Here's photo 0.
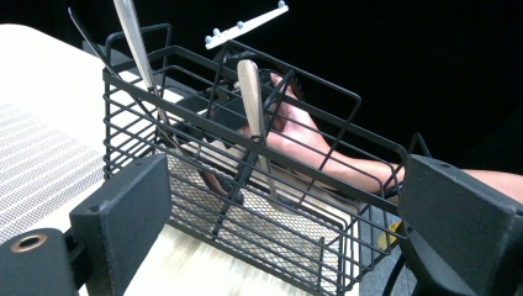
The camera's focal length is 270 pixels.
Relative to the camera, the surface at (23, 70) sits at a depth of 34.4 centimetres.
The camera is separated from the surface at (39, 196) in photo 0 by 22.0 centimetres.
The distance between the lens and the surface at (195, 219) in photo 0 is 24.5 centimetres.
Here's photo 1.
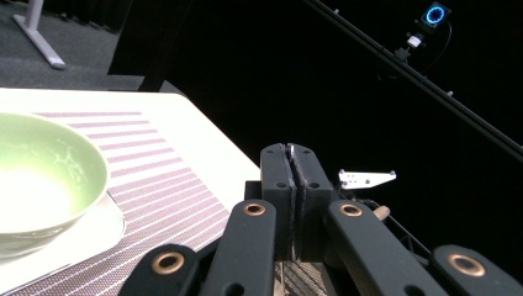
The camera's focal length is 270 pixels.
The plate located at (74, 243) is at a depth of 23.8 centimetres.
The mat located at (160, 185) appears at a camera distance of 35.6 centimetres.
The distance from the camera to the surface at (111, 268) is 24.3 centimetres.
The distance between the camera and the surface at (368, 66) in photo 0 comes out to 107.5 centimetres.
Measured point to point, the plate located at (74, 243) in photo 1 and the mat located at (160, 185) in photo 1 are 12.8 centimetres apart.
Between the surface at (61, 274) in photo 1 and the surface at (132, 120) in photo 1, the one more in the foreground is the surface at (61, 274) in photo 1.
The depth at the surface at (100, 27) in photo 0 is 140.0 centimetres.
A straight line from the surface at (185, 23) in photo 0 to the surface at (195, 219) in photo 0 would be 121.6 centimetres long.
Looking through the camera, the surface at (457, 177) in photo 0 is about 7.4 centimetres away.
